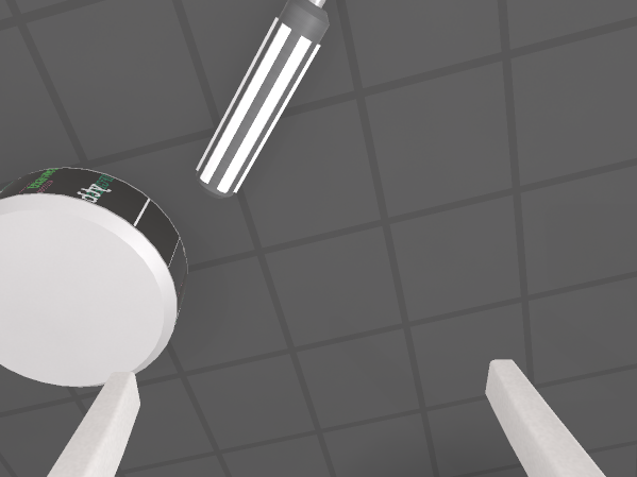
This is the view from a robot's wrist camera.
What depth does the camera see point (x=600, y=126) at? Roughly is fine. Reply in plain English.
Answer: Roughly 22 centimeters.
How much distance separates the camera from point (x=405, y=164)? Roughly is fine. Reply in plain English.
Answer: It's roughly 22 centimeters from the lens.
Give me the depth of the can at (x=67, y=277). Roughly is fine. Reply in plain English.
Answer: Approximately 19 centimeters.
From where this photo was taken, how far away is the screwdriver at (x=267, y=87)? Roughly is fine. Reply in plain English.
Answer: It's roughly 19 centimeters from the lens.
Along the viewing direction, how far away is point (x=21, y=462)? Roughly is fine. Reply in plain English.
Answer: Maybe 28 centimeters.
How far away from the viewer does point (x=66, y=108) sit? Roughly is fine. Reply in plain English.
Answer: 20 centimeters or so.
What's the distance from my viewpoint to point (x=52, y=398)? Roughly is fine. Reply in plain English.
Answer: Close to 26 centimeters.
